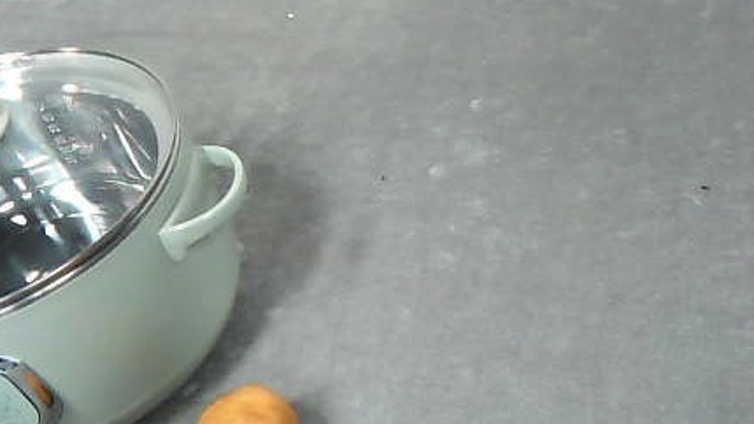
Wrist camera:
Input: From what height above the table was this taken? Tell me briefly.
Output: The lens's height over the table is 15.4 inches.
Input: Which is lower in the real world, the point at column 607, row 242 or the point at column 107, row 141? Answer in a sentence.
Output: Of the point at column 607, row 242 and the point at column 107, row 141, the point at column 607, row 242 is lower.
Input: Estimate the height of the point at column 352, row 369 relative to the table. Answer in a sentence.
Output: Measured up from the table, the point at column 352, row 369 is at 0.0 inches.
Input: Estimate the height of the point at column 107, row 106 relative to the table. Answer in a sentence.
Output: Relative to the table, the height of the point at column 107, row 106 is 4.8 inches.
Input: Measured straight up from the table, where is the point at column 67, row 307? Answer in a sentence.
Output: Relative to the table, the height of the point at column 67, row 307 is 4.5 inches.
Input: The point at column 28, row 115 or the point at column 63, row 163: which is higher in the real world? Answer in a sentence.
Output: The one that's higher is the point at column 28, row 115.
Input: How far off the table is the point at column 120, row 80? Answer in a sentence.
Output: The point at column 120, row 80 is 5.3 inches above the table.
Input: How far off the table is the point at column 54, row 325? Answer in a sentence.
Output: The point at column 54, row 325 is 4.3 inches above the table.
